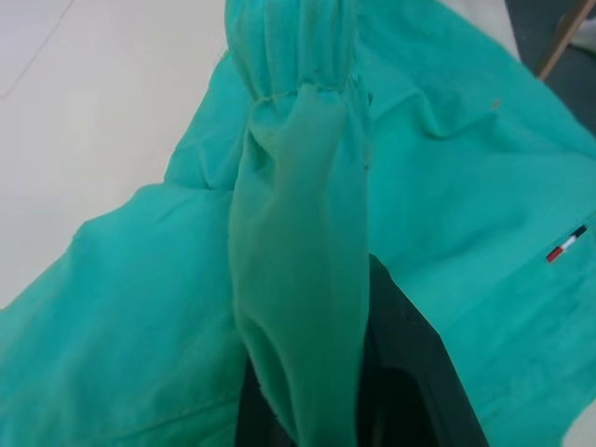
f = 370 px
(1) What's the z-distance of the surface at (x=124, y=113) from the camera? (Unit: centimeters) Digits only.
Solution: 24.6
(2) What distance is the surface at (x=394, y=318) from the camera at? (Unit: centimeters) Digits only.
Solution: 6.8
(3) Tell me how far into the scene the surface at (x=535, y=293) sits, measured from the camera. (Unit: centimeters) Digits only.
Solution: 14.3
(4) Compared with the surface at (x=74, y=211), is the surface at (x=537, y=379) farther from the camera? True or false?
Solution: false
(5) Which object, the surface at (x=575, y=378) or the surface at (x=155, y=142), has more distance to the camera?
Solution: surface at (x=155, y=142)
